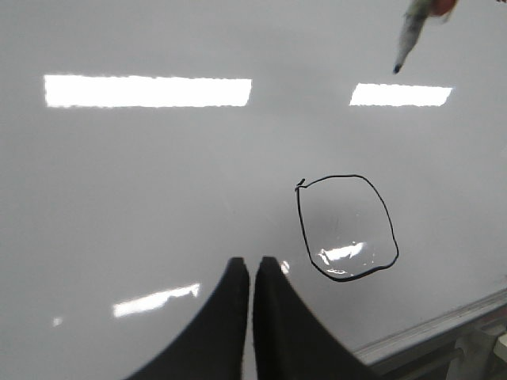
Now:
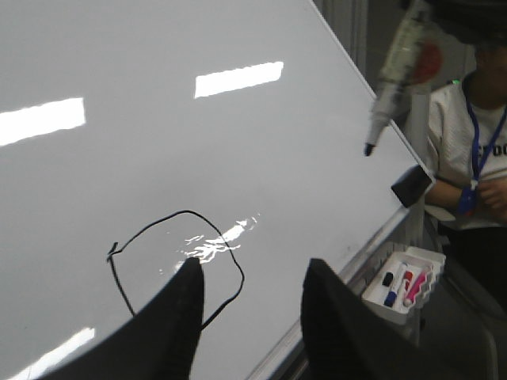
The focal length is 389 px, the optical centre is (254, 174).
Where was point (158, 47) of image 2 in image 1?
[372, 30]
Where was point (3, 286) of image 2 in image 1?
[225, 177]
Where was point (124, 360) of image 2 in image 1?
on the gripper
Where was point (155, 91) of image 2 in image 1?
[361, 68]
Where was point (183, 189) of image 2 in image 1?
[363, 158]
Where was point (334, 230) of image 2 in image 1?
[497, 253]
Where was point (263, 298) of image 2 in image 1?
[411, 281]
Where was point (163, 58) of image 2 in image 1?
[374, 42]
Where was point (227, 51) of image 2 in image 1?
[432, 50]
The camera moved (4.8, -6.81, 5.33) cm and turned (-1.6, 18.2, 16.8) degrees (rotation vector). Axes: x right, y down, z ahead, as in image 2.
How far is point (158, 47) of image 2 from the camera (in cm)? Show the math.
In image 1: (372, 30)
Lens distortion: small
Corrected for the turn = (372, 30) rotated by (1.6, -18.2, -16.8) degrees = (200, 12)
Disparity in x = 200 - 158 = 42 px
Pixels from centre = 200 - 254 = -54 px
Depth = (focal length × move right - pixels from centre × move ahead) / disparity = (389 × 4.8 - (-54) × 5.33) / 42 = (1867.2 - (-287.82)) / 42 = 2155.02 / 42 = 51.3 cm
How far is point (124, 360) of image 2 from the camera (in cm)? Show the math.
In image 1: it moves with the camera, so can't triangulate
Depth by eye ≈ 6.5 cm
